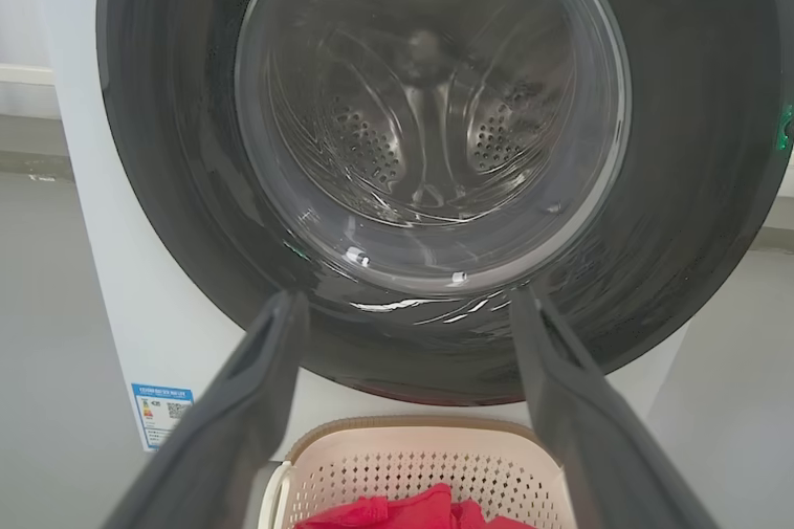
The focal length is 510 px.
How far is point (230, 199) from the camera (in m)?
0.44
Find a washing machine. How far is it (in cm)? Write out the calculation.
Pixel: (427, 59)
Endpoints: (69, 148), (787, 148)
Size in pixels = 787 - 69 = 718 px
Physical size ≈ 55.8 cm
Distance = focal length · physical size / size in pixels = 510 · 55.8 / 718 = 39.6 cm
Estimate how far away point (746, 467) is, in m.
0.73
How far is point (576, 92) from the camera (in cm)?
41.4
